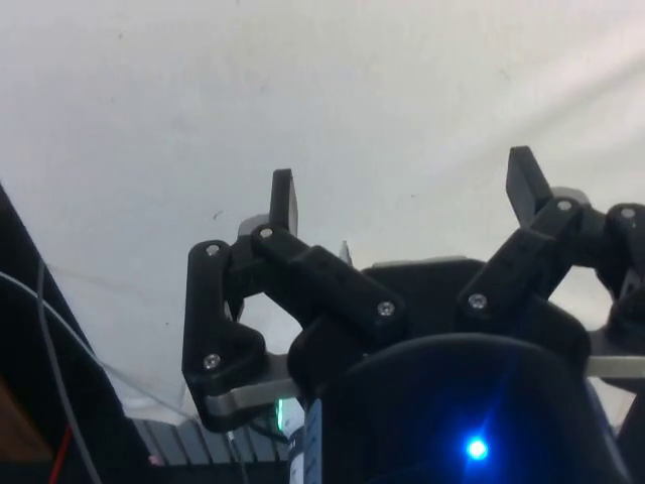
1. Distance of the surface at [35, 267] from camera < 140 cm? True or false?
True.
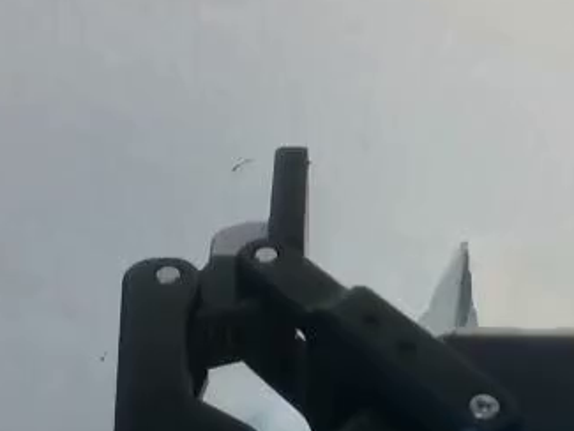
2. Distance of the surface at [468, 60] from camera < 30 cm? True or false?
False.
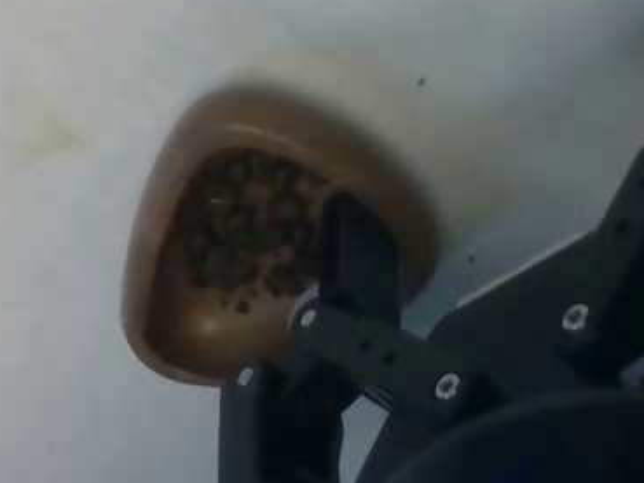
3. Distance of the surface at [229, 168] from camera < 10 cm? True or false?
False.
